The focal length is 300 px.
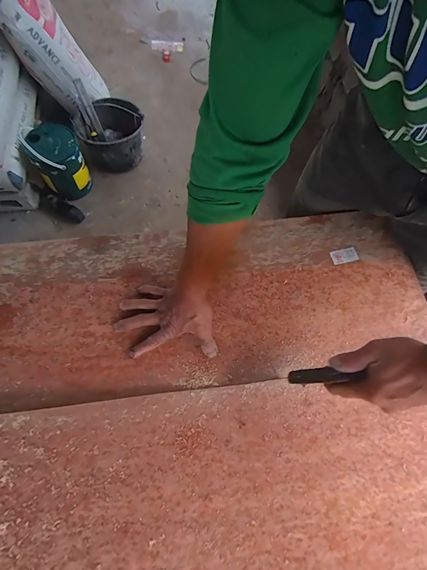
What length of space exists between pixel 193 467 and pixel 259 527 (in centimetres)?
11.6

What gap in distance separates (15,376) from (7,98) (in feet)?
3.170

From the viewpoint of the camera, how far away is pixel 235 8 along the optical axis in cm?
22.6

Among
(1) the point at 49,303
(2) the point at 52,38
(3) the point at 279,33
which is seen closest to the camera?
(3) the point at 279,33

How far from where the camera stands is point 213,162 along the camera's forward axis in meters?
0.323

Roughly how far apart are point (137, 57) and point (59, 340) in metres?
1.661

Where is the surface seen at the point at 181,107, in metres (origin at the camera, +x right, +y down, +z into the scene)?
(-0.160, -0.878, 1.471)

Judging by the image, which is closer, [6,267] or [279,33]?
[279,33]

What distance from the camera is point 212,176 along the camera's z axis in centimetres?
33.3

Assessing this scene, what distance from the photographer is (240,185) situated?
0.340m

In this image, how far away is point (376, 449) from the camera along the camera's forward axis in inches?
17.76

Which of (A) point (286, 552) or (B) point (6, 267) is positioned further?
(B) point (6, 267)

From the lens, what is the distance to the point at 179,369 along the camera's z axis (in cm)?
48.3

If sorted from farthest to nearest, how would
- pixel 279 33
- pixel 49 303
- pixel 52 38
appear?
pixel 52 38 > pixel 49 303 > pixel 279 33

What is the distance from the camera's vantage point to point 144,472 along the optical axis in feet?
1.367

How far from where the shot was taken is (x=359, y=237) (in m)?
0.588

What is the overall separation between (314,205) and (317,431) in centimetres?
45.0

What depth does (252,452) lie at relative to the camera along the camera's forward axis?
43.7 centimetres

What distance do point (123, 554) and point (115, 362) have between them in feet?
0.805

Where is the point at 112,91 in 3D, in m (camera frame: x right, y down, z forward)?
(-0.510, -0.972, 1.496)

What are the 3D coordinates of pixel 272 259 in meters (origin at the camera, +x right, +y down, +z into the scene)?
(0.113, -0.048, 0.566)

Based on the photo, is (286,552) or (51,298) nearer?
(286,552)

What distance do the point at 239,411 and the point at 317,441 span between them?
12.6 cm
